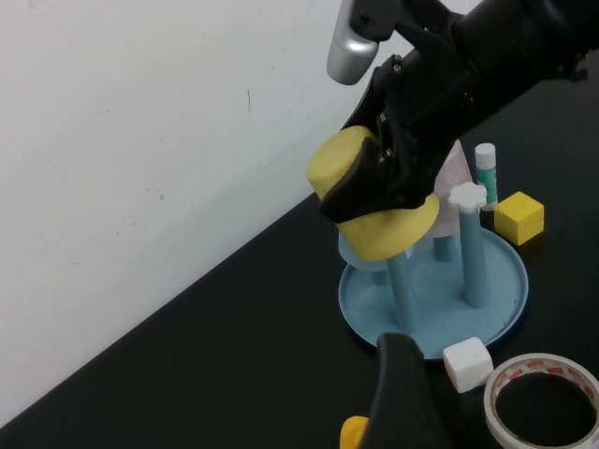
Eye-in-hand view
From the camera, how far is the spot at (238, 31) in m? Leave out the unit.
0.650
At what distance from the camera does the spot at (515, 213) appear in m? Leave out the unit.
0.628
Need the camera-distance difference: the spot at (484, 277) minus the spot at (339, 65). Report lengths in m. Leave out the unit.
0.199
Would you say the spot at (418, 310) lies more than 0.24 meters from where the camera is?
yes
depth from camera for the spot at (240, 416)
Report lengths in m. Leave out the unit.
0.551
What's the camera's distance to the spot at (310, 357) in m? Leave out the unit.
0.587
